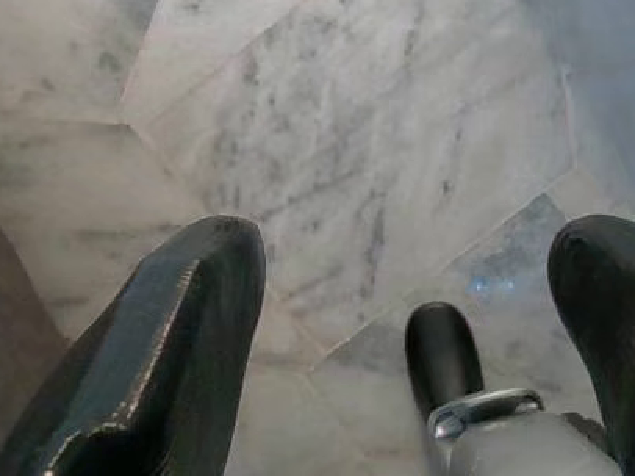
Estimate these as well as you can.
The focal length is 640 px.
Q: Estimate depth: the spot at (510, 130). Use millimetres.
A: 640
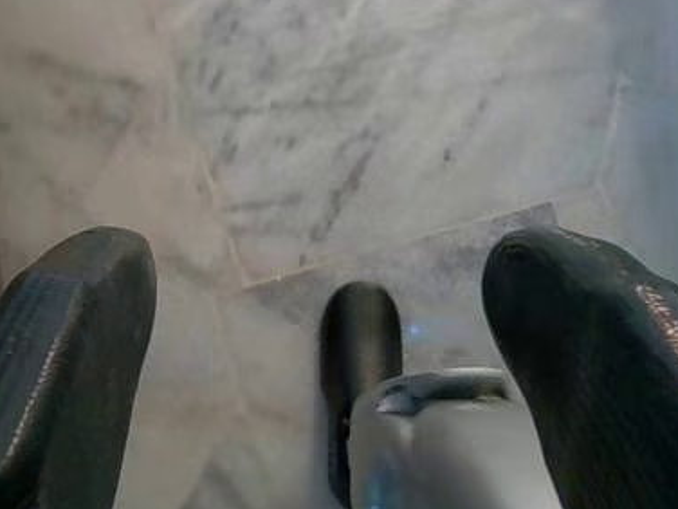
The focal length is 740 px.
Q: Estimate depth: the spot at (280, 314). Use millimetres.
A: 662
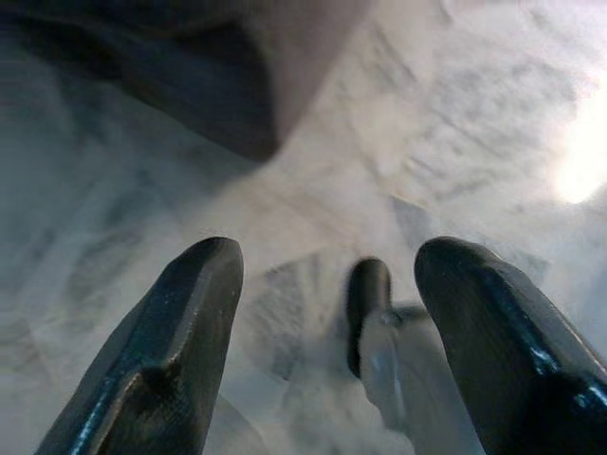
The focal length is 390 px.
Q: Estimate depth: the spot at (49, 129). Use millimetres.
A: 907
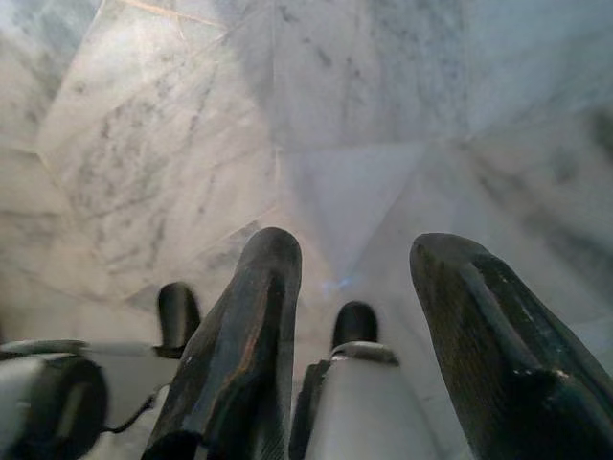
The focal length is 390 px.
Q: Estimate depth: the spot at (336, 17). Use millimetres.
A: 652
